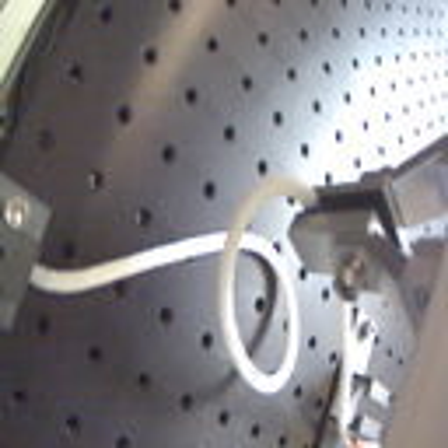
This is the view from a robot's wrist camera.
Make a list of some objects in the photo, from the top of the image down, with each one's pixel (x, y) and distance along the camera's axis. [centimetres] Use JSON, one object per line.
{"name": "metal screw", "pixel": [15, 211], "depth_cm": 12.1}
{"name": "gray metal bracket", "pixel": [22, 218], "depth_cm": 12.2}

